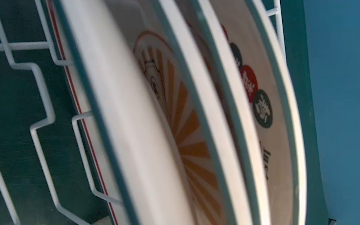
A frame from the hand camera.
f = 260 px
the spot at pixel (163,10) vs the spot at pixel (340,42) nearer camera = spot at pixel (163,10)
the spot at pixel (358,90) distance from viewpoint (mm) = 484
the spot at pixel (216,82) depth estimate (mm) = 73
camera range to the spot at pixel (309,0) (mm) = 510
